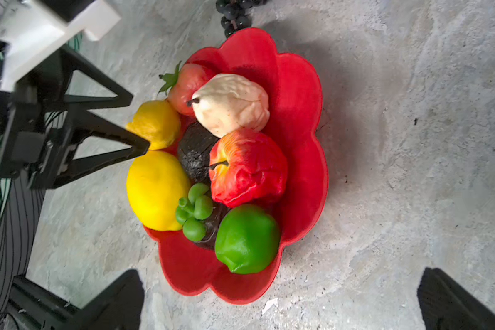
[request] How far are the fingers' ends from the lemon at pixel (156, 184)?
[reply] 231 mm
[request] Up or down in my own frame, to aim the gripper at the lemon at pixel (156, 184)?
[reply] down
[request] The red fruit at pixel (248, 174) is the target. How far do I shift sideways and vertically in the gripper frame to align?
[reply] 25 mm to the left; 53 mm down
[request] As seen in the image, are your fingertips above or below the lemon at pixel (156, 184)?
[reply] below
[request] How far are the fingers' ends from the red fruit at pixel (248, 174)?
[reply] 146 mm
